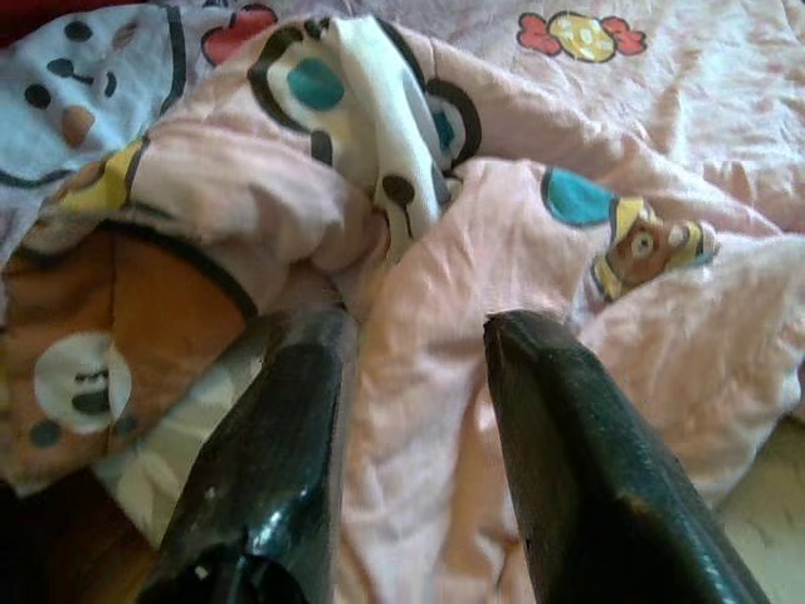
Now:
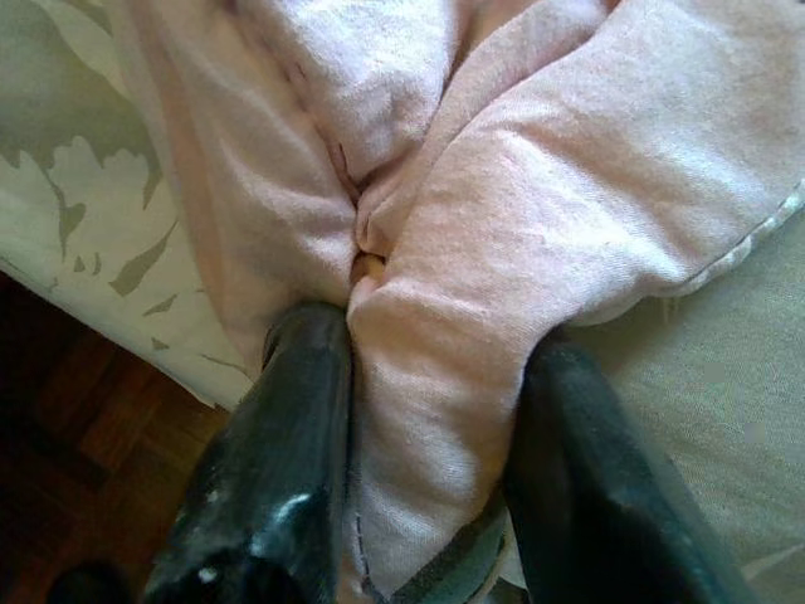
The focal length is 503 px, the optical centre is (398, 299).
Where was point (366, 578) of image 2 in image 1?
out of view
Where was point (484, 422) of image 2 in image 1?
out of view
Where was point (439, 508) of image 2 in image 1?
out of view
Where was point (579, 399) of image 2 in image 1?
on the gripper
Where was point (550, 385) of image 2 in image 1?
on the gripper
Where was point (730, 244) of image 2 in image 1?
out of view
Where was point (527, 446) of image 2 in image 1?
on the gripper
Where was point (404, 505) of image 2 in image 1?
out of view
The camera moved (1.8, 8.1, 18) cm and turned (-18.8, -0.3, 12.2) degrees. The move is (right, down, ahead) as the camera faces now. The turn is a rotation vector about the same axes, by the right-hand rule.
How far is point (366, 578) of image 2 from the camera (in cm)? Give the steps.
Match in image 1: out of view, so can't triangulate
Estimated depth ≈ 8.3 cm
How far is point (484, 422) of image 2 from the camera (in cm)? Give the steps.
Match in image 1: out of view, so can't triangulate
Estimated depth ≈ 7.5 cm
